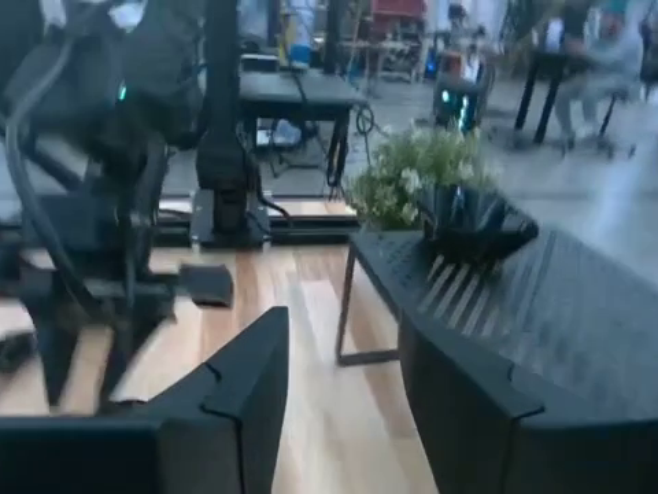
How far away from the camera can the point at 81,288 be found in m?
0.279

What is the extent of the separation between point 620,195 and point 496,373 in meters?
4.092

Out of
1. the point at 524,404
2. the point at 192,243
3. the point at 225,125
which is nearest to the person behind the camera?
the point at 524,404

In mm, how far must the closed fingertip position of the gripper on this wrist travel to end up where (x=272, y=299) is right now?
484

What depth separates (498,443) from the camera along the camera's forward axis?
0.210 ft

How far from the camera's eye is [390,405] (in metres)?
0.443

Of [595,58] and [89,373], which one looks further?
[595,58]

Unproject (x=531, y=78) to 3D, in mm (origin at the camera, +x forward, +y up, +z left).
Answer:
(4126, 1519, -1821)

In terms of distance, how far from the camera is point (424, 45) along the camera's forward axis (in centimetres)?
404.0

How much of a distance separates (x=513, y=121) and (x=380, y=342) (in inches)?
171.89

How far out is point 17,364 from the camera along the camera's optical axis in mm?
434

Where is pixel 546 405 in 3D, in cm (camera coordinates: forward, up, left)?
(6.3, -2.2, -3.0)

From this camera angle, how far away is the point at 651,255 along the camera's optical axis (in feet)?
8.574

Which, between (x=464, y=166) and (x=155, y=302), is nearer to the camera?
(x=155, y=302)

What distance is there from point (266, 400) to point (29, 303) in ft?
0.900

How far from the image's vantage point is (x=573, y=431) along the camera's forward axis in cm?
5.0

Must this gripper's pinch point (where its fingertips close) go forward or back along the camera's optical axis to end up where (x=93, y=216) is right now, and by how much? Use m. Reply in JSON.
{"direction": "forward", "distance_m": 0.143}

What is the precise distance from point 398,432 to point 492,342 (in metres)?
0.164

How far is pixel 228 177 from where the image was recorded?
636 mm

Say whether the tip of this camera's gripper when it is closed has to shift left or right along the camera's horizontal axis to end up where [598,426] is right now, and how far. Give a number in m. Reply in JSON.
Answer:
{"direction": "right", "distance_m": 0.023}

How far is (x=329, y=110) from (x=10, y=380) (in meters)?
1.148

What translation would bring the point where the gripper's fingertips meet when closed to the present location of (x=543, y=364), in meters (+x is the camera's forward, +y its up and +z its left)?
(0.176, -0.054, -0.130)

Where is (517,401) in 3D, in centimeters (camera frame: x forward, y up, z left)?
(6.4, -2.2, -2.6)

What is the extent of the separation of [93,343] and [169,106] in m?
0.298

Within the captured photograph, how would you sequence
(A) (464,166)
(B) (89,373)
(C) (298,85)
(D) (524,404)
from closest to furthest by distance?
(D) (524,404) < (B) (89,373) < (A) (464,166) < (C) (298,85)

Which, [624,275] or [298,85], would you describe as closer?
[624,275]

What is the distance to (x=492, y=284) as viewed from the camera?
1.201ft
